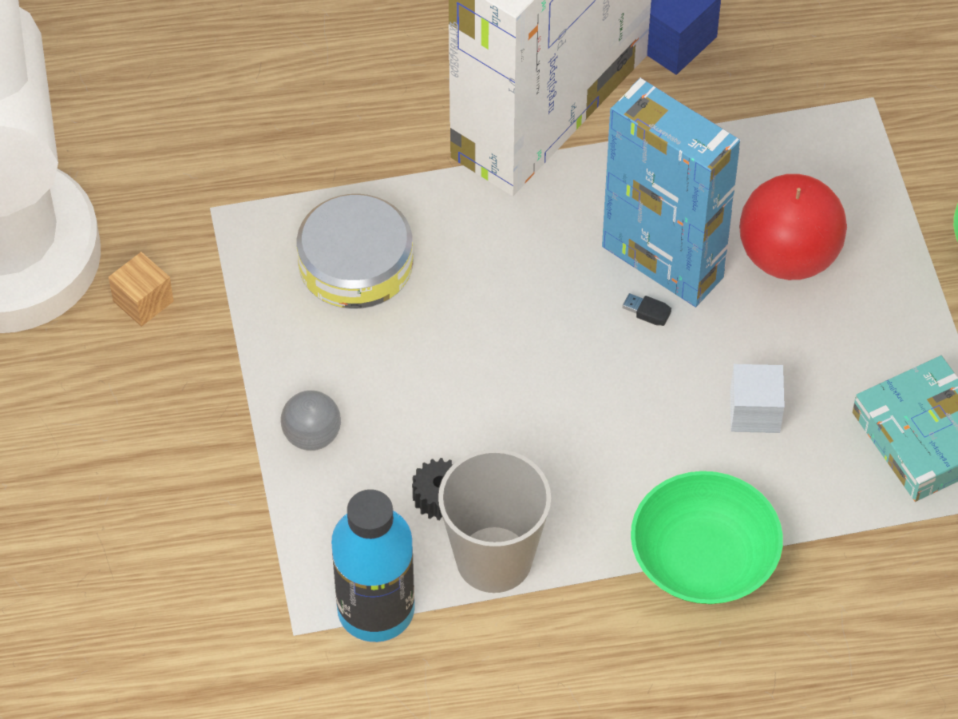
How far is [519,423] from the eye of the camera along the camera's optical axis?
2.117 metres

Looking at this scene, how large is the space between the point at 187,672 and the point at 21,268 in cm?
33.7

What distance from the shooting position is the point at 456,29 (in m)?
2.112

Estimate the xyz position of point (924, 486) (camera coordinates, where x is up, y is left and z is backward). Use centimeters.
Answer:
(-8.9, -31.2, -206.8)

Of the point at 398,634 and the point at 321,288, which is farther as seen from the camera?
the point at 321,288

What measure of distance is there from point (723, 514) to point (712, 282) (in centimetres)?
19.4

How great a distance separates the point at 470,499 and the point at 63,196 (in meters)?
0.401

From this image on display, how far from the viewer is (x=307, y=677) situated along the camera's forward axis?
2007mm

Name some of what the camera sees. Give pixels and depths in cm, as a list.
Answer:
- block (757, 398): 208.7 cm
- ball (310, 420): 207.2 cm

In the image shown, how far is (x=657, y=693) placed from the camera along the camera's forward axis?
200.0 cm

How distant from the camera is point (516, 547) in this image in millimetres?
1975

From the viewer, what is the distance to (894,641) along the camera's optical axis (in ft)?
6.635

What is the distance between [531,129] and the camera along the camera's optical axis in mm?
2185

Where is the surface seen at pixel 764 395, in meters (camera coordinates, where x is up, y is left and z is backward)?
(-0.026, -0.202, -2.088)

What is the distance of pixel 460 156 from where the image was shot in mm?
2235

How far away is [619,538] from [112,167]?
496mm
